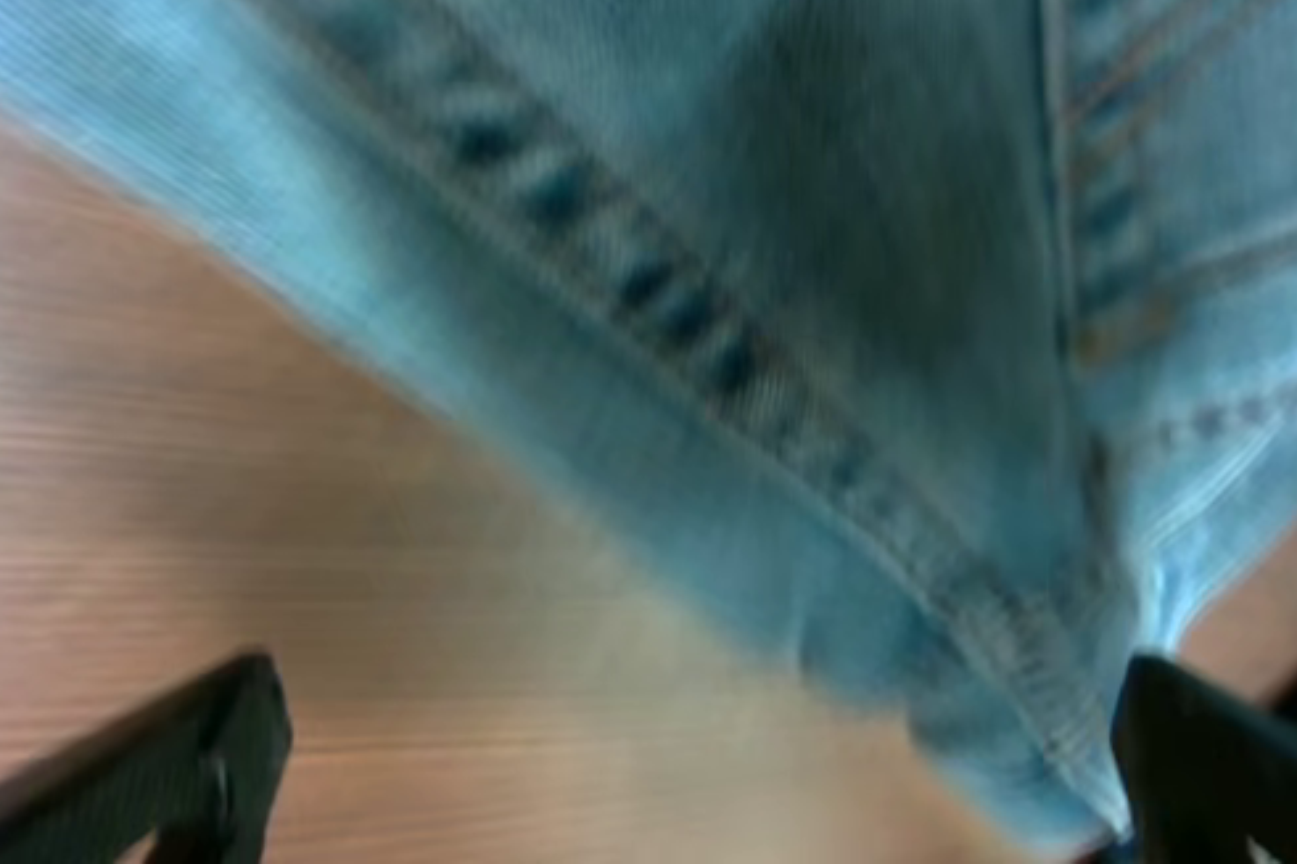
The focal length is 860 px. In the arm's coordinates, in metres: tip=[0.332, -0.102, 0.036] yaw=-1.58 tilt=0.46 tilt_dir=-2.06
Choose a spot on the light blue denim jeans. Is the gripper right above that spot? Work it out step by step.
Light blue denim jeans: pixel (883, 228)
Going straight down, the gripper lands at: (576, 437)
Error right in the image ~ 0.051 m
Error up in the image ~ 0.024 m
Image right, in the arm's axes = (cos(yaw), sin(yaw)) = (cos(-1.58), sin(-1.58)) = (-0.009, -1.000)
Image up, in the arm's axes = (-sin(yaw), cos(yaw)) = (1.000, -0.009)
Move = error right * image right + error up * image up = 0.051 * (-0.009, -1.000) + 0.024 * (1.000, -0.009) = (0.024, -0.051) m
Target = tip + move = (0.332, -0.102) + (0.024, -0.051) = (0.356, -0.153) m
Length of the move = sqrt(0.024**2 + (-0.051)**2) = 0.056 m
Lined up (within 0.02 m)? 0.056 >= 0.02, so no
